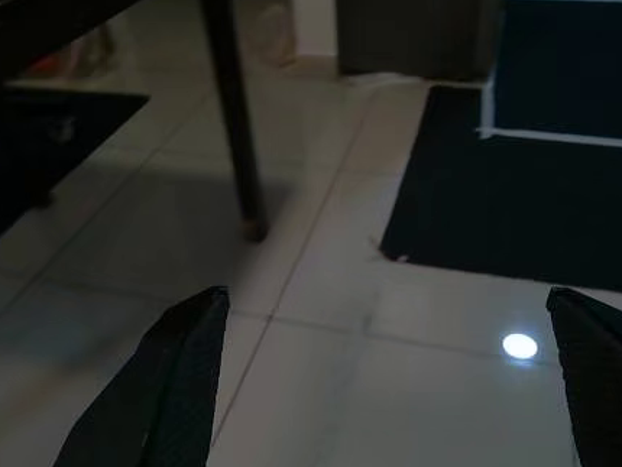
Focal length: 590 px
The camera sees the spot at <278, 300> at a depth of 1148 mm.
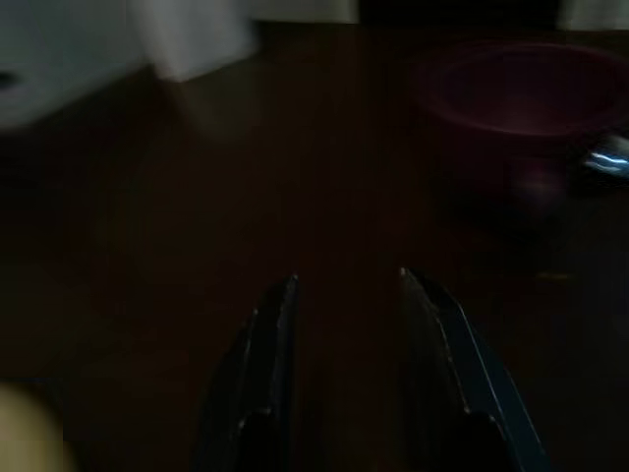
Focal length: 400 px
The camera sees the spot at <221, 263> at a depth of 234 mm.
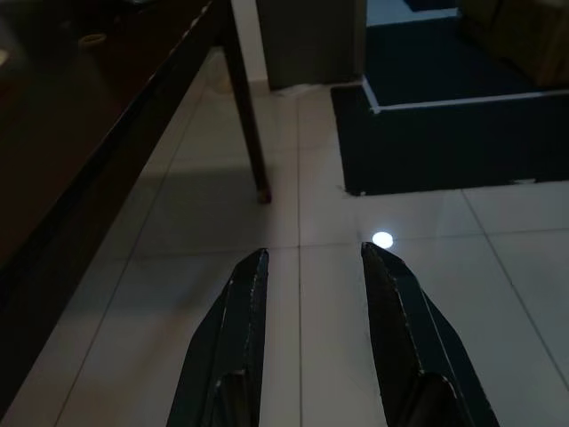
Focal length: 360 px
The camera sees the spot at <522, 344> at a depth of 777 mm.
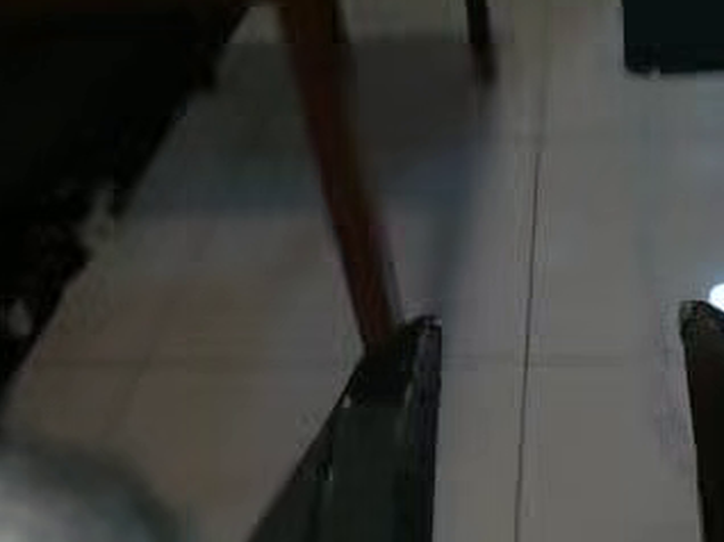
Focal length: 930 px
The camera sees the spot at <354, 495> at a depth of 77 mm.
